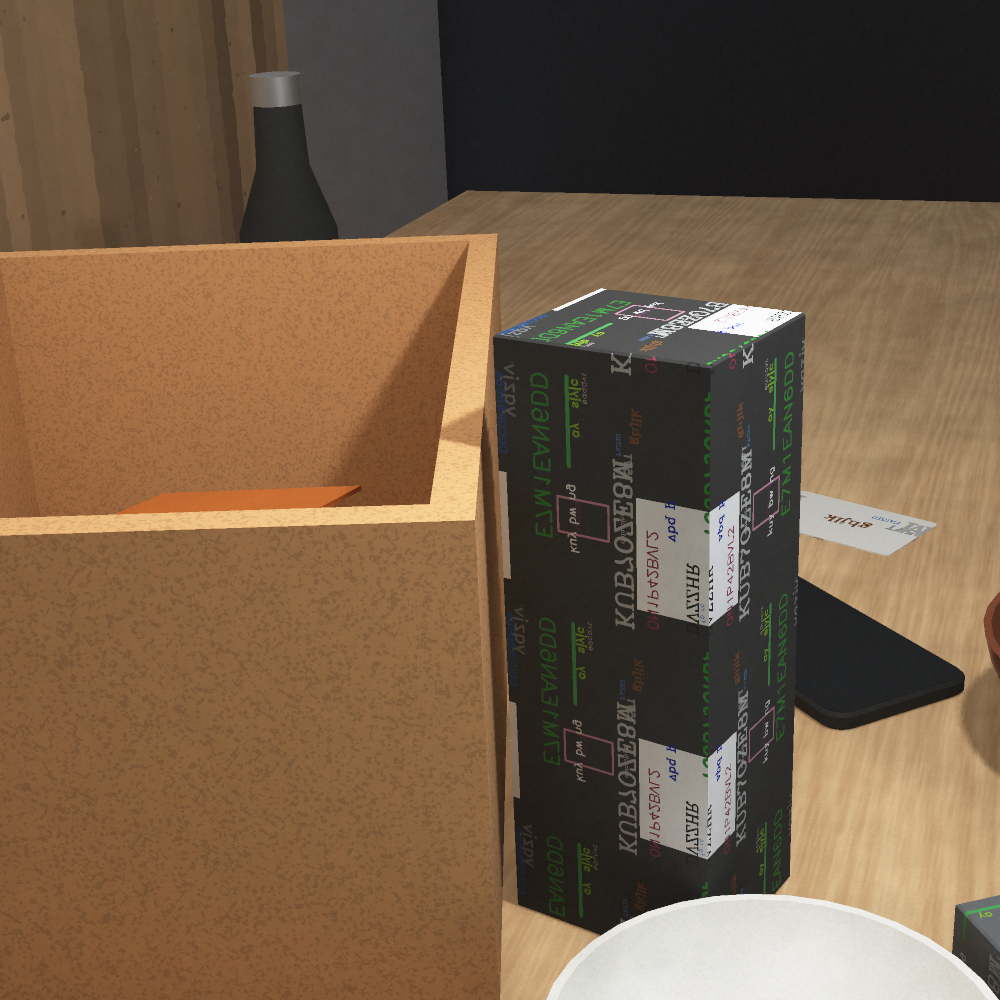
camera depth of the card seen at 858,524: 881 mm
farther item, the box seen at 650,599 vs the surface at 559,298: The surface at 559,298
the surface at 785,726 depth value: 553 mm
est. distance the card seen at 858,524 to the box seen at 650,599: 413 mm
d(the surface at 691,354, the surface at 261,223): 554 mm
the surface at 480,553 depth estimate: 488 mm
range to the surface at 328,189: 3715 mm
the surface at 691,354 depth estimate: 468 mm
